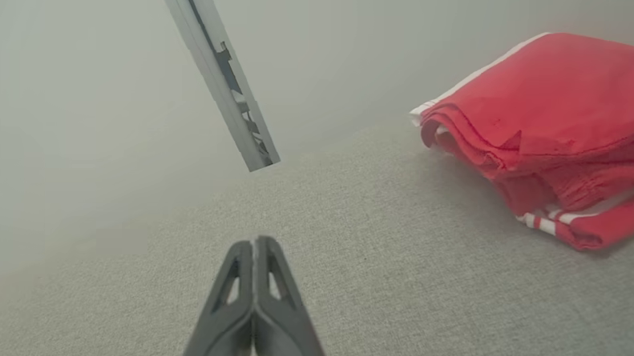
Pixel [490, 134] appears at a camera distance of 10.2in.
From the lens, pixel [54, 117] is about 27.2in away.
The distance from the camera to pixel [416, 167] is 14.0in.
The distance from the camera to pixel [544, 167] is 9.5in.
